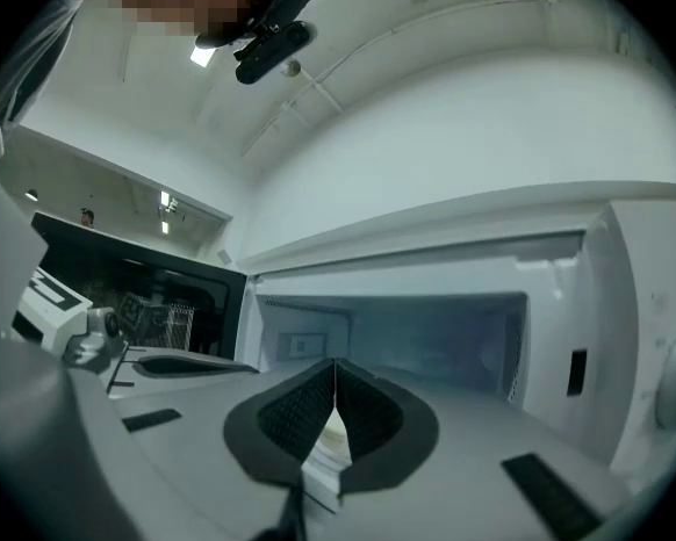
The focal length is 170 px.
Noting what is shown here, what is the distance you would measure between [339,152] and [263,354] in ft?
4.864

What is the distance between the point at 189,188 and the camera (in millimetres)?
1718

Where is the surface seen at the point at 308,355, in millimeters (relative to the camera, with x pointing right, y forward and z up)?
(-60, 333, -175)

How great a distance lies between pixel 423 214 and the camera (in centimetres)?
77.2

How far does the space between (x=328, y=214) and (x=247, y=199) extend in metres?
1.877

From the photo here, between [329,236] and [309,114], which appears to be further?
[309,114]

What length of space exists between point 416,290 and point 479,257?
0.042 metres

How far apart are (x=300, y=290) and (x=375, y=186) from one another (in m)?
0.931

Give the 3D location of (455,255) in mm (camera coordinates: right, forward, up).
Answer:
(70, 92, 9)

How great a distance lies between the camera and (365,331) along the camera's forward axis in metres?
0.391

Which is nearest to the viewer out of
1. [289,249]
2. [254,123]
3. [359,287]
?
[359,287]

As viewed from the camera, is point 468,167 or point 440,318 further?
point 468,167

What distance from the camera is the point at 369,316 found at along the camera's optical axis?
1.282 feet

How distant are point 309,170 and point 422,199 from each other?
114.3cm

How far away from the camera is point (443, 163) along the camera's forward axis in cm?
69.4

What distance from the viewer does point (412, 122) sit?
869 millimetres

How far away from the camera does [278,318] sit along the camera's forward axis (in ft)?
0.881

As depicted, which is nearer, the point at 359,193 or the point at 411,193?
the point at 411,193

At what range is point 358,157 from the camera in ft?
3.587

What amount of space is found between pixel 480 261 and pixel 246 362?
0.282 metres

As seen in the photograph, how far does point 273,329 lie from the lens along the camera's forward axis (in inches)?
10.38

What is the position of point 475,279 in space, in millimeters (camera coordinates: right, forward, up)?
(77, 83, -4)

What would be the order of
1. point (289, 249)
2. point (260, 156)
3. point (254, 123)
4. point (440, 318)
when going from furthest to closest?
point (260, 156)
point (254, 123)
point (289, 249)
point (440, 318)
